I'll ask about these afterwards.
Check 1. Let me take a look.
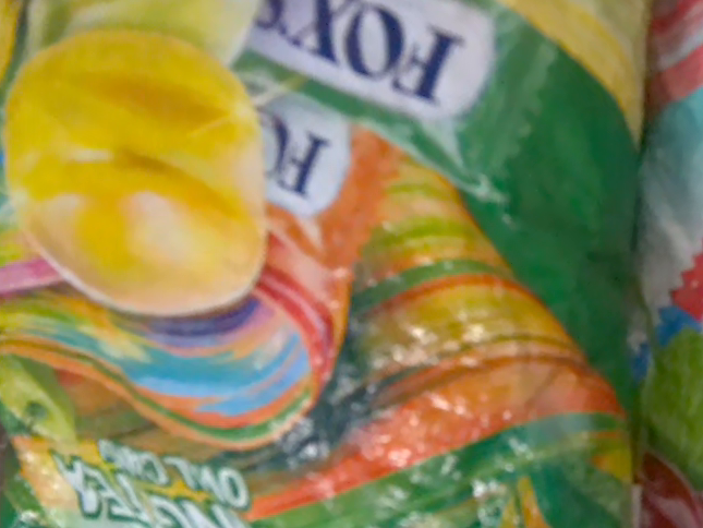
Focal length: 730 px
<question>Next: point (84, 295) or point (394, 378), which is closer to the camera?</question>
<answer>Point (394, 378)</answer>
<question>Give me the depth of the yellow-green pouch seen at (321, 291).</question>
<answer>Approx. 80 millimetres</answer>
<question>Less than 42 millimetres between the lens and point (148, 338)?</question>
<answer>Nope</answer>
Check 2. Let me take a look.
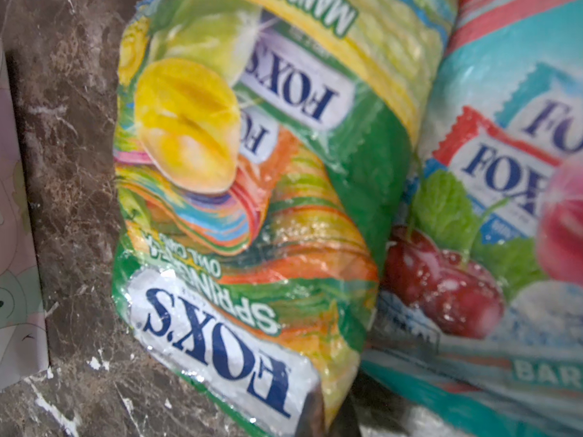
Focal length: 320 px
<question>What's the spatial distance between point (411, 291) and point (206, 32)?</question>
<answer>Approx. 76 millimetres</answer>
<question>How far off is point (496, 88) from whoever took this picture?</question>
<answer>Approx. 65 millimetres</answer>
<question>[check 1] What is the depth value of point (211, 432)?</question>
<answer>Approx. 89 millimetres</answer>
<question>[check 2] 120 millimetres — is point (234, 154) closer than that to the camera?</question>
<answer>Yep</answer>
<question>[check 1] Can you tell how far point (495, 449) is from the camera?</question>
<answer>Approx. 71 millimetres</answer>
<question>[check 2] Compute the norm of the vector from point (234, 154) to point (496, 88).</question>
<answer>Approx. 59 millimetres</answer>
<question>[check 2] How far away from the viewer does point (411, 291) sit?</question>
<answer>Approx. 78 millimetres</answer>
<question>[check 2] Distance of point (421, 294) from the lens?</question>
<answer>Approx. 76 millimetres</answer>
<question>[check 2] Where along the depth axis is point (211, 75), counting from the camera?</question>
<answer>Approx. 78 millimetres</answer>
